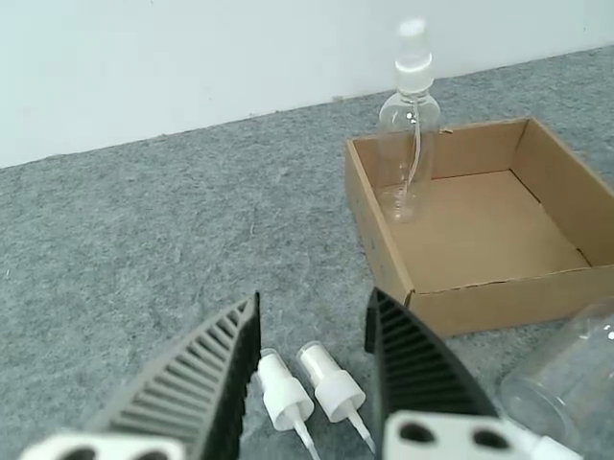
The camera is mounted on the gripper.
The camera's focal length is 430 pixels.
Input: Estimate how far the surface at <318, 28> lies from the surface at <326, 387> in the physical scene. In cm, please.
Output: 39.9
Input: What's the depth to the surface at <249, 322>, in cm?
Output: 11.3
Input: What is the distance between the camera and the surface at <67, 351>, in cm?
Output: 31.6
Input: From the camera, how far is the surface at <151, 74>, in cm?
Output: 48.7
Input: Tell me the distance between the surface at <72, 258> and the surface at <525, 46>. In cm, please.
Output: 58.5
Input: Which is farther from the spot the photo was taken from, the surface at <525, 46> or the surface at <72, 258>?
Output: surface at <525, 46>
